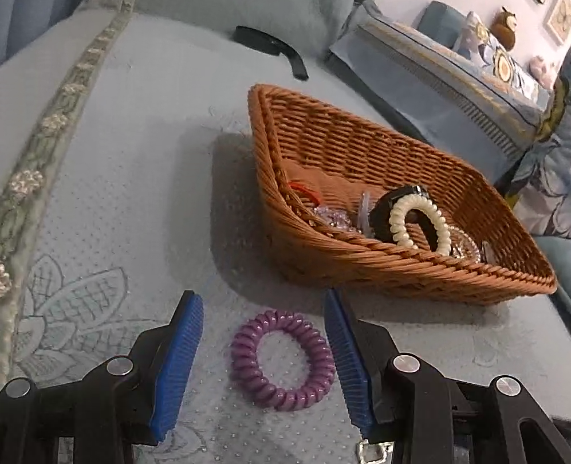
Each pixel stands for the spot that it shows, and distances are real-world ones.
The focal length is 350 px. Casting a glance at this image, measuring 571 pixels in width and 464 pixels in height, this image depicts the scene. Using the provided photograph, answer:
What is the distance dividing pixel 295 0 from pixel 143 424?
1.099 meters

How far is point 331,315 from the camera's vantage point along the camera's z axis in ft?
0.368

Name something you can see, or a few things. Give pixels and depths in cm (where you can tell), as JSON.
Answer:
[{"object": "wicker basket", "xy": [414, 272], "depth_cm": 17.5}, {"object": "purple spiral bracelet", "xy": [282, 360]}, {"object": "cream bead bracelet", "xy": [418, 225]}, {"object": "black strap", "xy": [272, 42], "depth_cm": 83.9}]

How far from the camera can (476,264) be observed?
201mm

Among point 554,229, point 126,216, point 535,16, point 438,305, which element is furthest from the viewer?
point 535,16

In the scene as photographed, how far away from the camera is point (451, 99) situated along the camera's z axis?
25.12 inches

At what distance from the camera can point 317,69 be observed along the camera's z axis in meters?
0.887

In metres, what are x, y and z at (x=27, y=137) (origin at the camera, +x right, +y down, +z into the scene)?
(-0.203, -0.072, 0.215)

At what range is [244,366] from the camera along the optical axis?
154 mm

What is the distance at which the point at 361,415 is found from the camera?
7.4cm

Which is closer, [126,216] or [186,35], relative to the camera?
[126,216]

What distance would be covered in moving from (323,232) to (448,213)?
0.271 m

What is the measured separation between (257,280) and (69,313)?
107mm

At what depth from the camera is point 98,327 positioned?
14.4 centimetres

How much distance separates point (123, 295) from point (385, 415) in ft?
0.460

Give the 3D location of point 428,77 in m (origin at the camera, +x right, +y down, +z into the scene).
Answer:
(0.330, -0.344, 0.698)

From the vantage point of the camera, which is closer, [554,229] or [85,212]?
[85,212]

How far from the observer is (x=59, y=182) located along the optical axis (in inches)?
7.77
